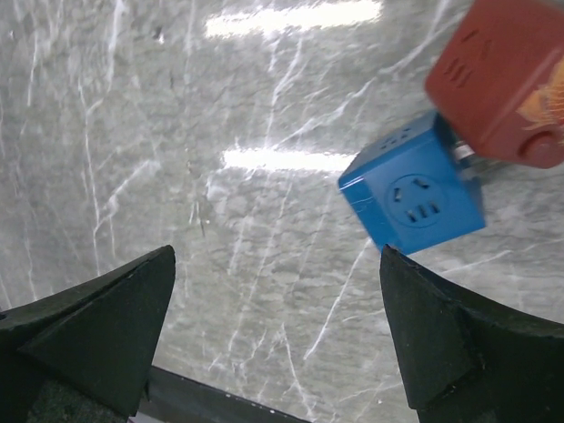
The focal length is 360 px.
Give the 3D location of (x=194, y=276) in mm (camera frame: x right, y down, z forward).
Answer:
(-94, 70, 385)

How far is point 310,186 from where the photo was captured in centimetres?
27.8

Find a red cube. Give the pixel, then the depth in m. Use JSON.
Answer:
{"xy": [508, 76], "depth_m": 0.136}

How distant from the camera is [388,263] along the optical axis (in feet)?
0.436

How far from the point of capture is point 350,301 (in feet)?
1.023

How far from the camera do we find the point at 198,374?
47.1 centimetres

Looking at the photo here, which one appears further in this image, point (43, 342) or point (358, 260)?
point (358, 260)

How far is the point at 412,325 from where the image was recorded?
106 mm

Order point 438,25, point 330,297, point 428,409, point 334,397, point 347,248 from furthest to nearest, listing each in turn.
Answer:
point 334,397 → point 330,297 → point 347,248 → point 438,25 → point 428,409

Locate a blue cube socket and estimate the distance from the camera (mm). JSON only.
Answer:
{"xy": [413, 196], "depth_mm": 186}

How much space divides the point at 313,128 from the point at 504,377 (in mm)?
216

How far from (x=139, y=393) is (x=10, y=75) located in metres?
0.390

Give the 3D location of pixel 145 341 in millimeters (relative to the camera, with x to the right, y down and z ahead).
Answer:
(-46, 44, 121)

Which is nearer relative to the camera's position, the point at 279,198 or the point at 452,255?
the point at 452,255

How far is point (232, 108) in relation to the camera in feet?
0.905

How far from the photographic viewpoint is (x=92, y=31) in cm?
29.8

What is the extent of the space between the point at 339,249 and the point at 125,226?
0.243 metres

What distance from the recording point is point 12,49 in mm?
346

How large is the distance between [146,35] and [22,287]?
50.1cm
